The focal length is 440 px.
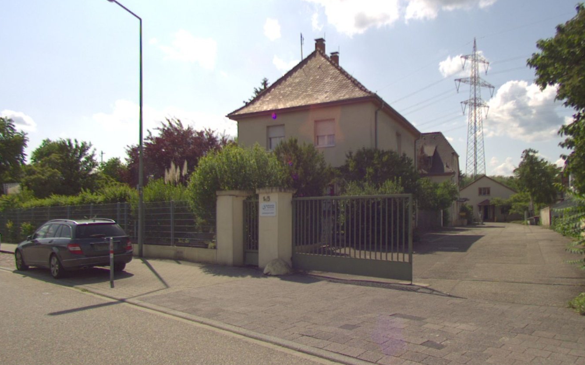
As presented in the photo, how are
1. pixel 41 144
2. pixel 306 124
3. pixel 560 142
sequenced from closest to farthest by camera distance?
pixel 560 142
pixel 306 124
pixel 41 144

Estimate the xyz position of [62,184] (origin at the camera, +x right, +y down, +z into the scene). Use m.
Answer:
(-24.62, 0.31, 47.53)

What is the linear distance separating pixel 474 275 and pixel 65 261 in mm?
10068

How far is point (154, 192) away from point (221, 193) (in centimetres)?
479

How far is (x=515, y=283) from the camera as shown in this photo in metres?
9.15

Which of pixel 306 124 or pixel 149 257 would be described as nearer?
pixel 149 257

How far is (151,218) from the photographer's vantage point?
52.6 feet

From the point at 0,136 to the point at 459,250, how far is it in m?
42.9

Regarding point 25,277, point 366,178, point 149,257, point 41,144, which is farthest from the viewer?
point 41,144

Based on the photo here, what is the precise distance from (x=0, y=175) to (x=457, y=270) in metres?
42.8

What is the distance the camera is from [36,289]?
31.2ft

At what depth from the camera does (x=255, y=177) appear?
542 inches

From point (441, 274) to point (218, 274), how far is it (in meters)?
5.70

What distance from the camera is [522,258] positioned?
1339 cm

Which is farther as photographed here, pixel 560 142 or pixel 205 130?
pixel 205 130

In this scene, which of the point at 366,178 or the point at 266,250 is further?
the point at 366,178

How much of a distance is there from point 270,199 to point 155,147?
15024mm

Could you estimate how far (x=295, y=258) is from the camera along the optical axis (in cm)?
1134

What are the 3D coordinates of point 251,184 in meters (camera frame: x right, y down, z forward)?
(-1.31, 0.06, 14.21)

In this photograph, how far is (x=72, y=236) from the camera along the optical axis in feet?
35.7

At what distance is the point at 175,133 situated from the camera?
88.6ft

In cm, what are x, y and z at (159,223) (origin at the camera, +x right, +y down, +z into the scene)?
(-529, 160, 1755)

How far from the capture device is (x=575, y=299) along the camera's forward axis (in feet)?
23.7
